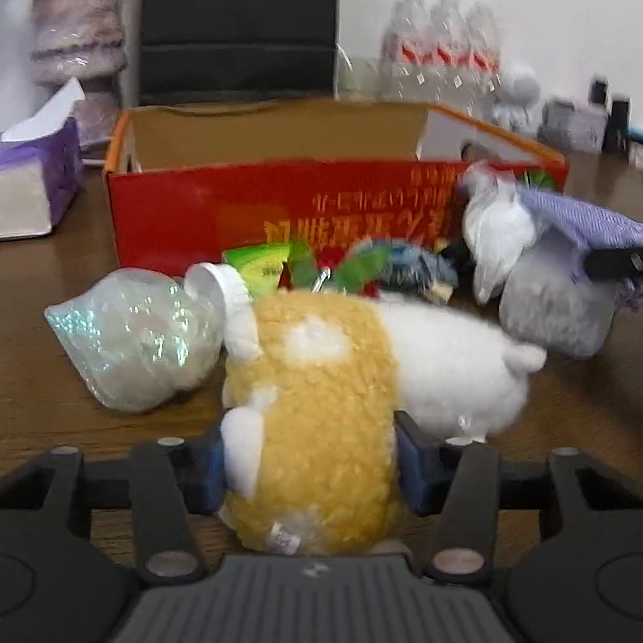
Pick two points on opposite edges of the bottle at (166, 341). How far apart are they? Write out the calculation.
Physical span ~ 5.7 cm
Opposite edges: (125, 268), (193, 389)
Apparent span = sqrt((193 - 125)**2 + (389 - 268)**2) = 139 px
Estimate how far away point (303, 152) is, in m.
0.501
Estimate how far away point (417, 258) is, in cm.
26.6
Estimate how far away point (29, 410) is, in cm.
19.3
